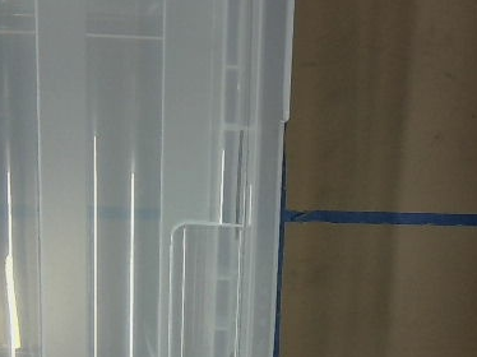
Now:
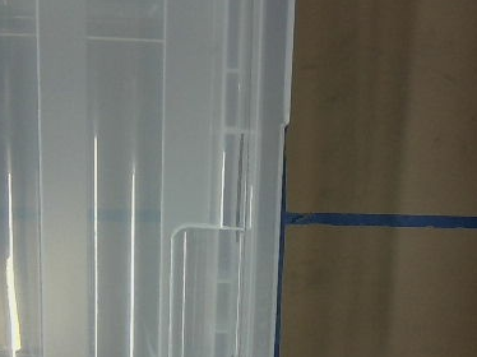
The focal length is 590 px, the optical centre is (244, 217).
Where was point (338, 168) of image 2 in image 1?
[338, 166]
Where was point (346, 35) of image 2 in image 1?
[345, 32]
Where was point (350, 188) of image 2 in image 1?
[349, 185]
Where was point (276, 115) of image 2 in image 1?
[275, 112]
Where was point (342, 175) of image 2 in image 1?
[342, 172]
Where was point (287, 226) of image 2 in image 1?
[287, 223]
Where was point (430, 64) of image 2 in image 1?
[430, 61]
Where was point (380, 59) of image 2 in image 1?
[380, 56]
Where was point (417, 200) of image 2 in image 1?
[417, 198]
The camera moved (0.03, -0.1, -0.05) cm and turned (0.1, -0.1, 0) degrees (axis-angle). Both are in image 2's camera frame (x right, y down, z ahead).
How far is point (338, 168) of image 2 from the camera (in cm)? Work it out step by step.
Match in image 1: (338, 166)
Lens distortion: small
Without the rotation = (338, 166) rotated by (-0.1, 0.1, 0) degrees = (339, 167)
Shift in x = 339 - 338 = 1 px, too small to triangulate
Depth ≈ 47.5 cm
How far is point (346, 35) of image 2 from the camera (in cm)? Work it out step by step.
Match in image 1: (345, 32)
Lens distortion: small
Without the rotation = (345, 32) rotated by (-0.1, 0.1, 0) degrees = (346, 33)
Shift in y = 33 - 35 = -2 px, too small to triangulate
Depth ≈ 45.7 cm
